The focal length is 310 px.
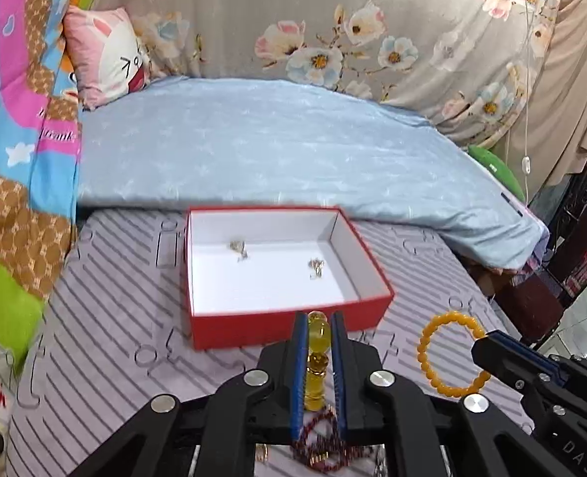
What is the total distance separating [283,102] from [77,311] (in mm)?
943

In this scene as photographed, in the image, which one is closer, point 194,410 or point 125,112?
point 194,410

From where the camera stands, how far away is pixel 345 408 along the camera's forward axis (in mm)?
74

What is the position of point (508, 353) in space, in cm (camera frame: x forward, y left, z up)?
(12.8, -11.6, -6.4)

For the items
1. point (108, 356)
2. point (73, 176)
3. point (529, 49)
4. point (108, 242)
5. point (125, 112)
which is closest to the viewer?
point (108, 356)

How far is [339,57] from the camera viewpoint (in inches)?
41.90

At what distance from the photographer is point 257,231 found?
0.454 m

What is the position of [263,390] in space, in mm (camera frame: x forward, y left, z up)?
(76, 9, -42)

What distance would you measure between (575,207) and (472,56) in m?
0.878

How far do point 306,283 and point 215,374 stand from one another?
0.182m

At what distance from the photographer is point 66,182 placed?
41.5 cm

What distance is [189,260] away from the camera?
338 millimetres

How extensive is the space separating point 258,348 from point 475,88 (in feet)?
4.379

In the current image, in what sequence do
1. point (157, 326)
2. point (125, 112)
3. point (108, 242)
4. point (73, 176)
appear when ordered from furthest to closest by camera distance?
point (125, 112) → point (73, 176) → point (108, 242) → point (157, 326)

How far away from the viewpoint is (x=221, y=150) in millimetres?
620

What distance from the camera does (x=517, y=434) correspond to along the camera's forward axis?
4.6 centimetres

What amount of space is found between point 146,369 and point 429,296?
40.3 cm

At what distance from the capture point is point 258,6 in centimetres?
86.6

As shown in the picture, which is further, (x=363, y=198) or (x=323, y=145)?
(x=323, y=145)

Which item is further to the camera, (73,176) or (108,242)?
(73,176)

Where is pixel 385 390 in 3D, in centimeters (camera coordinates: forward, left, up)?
(7.3, -2.5, -4.2)

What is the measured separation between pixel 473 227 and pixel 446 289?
25.4cm

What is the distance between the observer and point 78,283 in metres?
0.331
